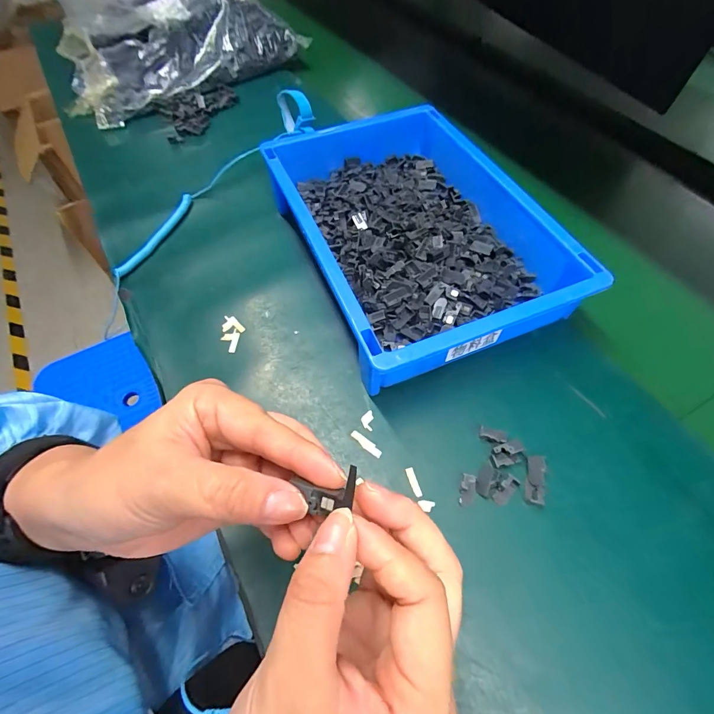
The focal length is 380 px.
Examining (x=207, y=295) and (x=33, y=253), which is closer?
(x=207, y=295)

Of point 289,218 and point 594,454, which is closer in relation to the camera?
point 594,454

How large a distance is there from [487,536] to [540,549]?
35mm

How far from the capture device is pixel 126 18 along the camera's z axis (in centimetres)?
63.1

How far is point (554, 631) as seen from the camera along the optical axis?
9.40 inches

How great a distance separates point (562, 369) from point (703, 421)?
4.46 inches

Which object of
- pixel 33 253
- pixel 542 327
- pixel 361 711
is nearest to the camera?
pixel 361 711

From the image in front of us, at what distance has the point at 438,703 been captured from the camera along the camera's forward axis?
11.4 centimetres

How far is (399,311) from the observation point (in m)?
0.33

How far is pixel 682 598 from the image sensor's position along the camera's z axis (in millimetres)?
240

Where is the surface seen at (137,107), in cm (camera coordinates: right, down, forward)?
(-34.0, -38.6, 59.2)

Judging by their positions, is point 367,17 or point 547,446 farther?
point 367,17

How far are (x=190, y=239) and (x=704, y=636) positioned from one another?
1.800 feet

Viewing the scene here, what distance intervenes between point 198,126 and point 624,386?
64.0cm

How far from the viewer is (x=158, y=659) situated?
26.6 cm

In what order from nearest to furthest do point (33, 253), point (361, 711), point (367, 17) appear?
point (361, 711) < point (367, 17) < point (33, 253)

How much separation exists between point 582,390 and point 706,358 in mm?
125

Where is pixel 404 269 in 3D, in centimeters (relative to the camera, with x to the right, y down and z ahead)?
(4.4, -8.2, 35.7)

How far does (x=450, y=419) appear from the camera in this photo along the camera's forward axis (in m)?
0.31

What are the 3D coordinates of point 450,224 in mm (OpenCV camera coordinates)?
(95, -134, 390)

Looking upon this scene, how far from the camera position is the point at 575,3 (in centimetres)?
69.0

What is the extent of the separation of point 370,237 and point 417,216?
54 millimetres

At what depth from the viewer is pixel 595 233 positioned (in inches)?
18.10
